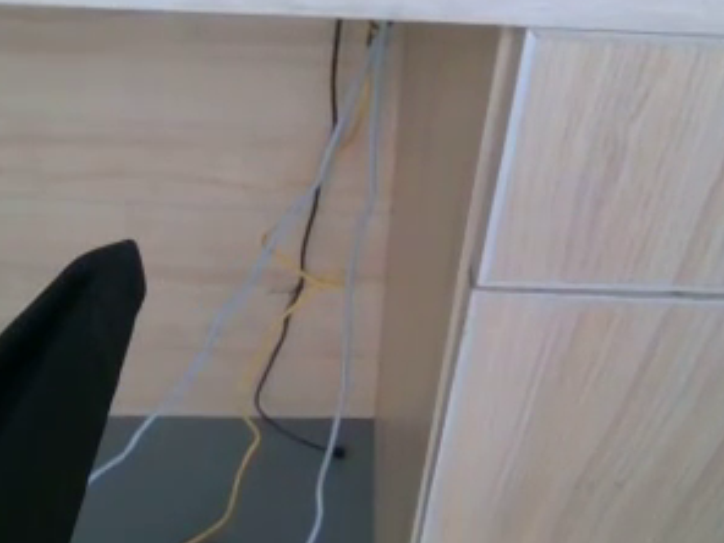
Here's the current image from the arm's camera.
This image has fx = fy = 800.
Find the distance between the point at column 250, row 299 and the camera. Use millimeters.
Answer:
1042 mm.
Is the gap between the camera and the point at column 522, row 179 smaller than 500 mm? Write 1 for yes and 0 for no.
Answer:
1
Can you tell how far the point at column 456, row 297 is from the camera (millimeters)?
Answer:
403 mm.
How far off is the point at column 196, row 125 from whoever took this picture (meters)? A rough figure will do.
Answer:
0.85 m.
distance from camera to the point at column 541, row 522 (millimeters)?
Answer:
545 mm.
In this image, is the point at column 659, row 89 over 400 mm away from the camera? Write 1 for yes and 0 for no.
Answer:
0
